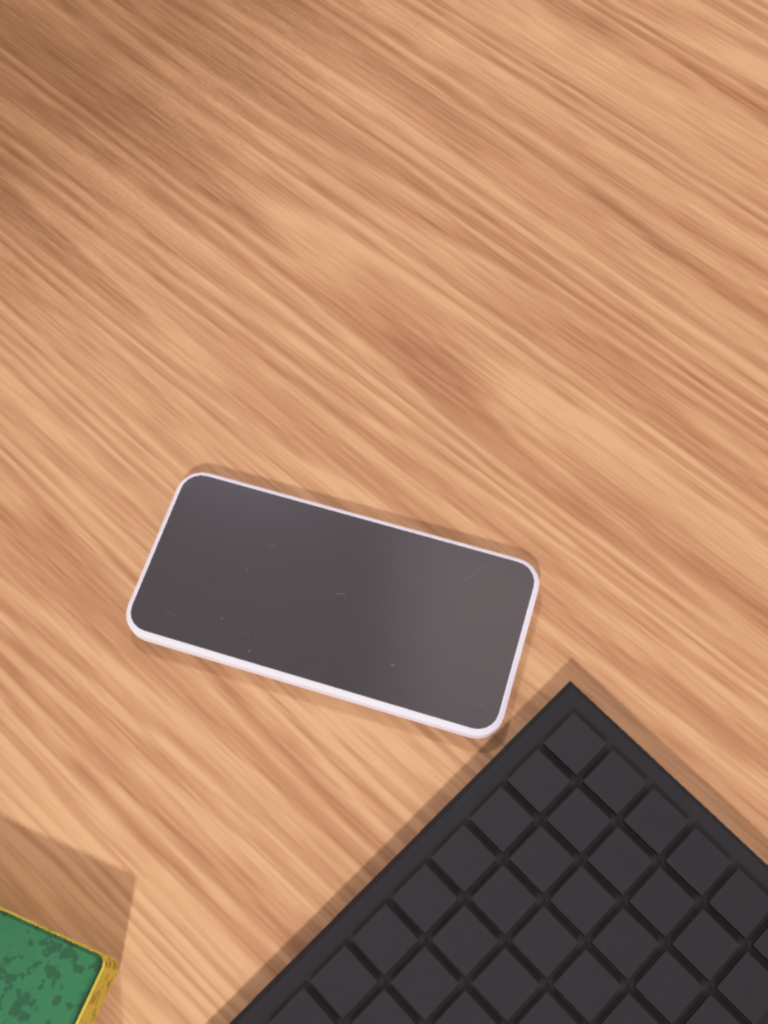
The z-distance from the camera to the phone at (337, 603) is 45.6cm.
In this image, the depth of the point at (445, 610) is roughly 45.4cm.
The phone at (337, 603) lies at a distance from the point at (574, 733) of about 10.2cm.
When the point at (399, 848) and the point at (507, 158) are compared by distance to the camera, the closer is the point at (399, 848).
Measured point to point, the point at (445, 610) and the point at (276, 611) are 6.5cm apart.
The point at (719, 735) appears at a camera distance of 44.1cm.
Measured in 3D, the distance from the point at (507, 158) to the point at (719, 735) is 28.2cm.
